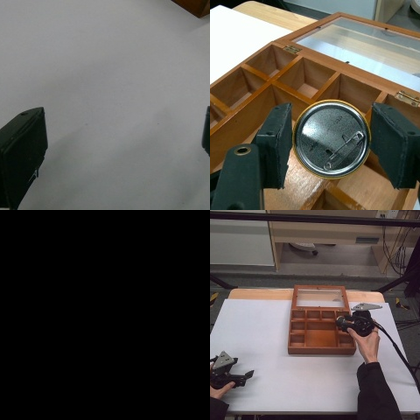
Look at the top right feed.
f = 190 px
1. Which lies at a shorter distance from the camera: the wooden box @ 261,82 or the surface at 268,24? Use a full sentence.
Of the wooden box @ 261,82 and the surface at 268,24, the one in front from the camera's view is the wooden box @ 261,82.
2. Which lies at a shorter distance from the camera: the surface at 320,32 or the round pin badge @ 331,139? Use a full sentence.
Of the surface at 320,32 and the round pin badge @ 331,139, the one in front from the camera's view is the round pin badge @ 331,139.
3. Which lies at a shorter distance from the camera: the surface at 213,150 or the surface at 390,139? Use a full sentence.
Of the surface at 213,150 and the surface at 390,139, the one in front from the camera's view is the surface at 390,139.
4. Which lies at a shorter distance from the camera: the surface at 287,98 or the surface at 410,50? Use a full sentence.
Of the surface at 287,98 and the surface at 410,50, the one in front from the camera's view is the surface at 287,98.
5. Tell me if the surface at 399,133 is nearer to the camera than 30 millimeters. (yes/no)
No
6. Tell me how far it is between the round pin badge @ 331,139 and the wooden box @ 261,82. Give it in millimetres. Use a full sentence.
The distance separating the round pin badge @ 331,139 and the wooden box @ 261,82 is roughly 193 millimeters.
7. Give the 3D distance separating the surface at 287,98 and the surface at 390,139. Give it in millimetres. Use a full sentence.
Measured point to point, the surface at 287,98 and the surface at 390,139 are 177 millimeters apart.
